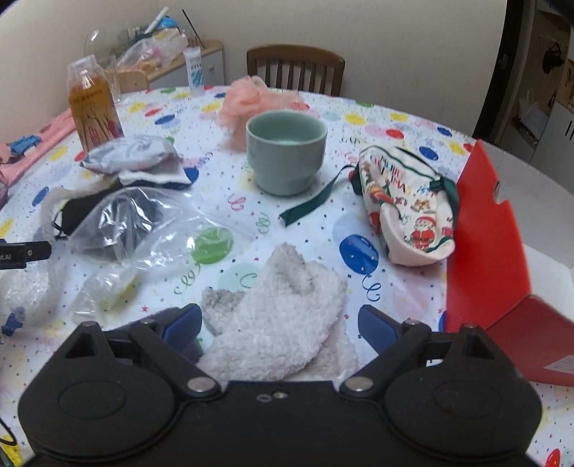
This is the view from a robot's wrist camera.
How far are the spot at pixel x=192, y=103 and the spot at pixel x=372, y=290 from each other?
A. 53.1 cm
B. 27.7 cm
A
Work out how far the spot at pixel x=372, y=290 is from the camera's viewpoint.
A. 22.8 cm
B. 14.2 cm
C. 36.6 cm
A
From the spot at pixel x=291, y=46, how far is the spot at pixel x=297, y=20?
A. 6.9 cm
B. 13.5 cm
B
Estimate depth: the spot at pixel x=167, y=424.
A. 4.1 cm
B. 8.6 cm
A
